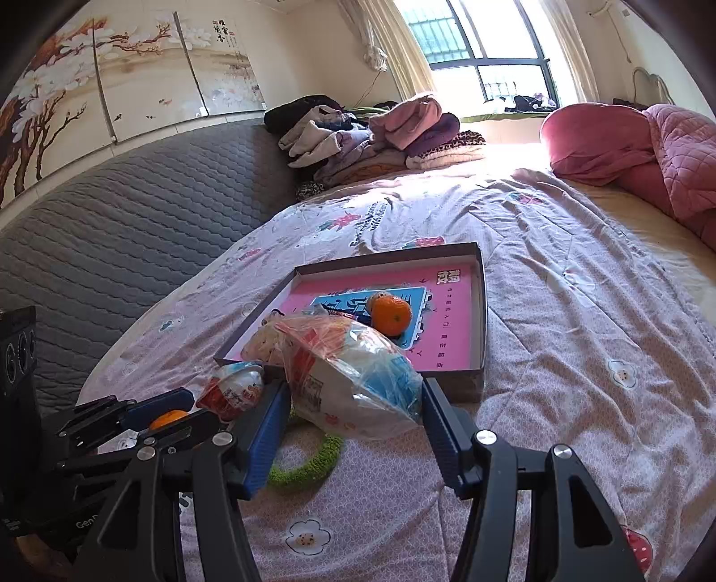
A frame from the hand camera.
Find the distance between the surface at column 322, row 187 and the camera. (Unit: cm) That's 131.0cm.
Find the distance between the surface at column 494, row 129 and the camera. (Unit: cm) That's 196.4cm.
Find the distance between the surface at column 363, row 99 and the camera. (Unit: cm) That's 210.7cm.
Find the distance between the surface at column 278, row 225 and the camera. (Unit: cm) That's 86.2cm.
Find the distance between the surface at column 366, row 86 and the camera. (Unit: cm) That's 200.5cm.
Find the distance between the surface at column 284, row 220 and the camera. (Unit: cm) That's 89.5cm.
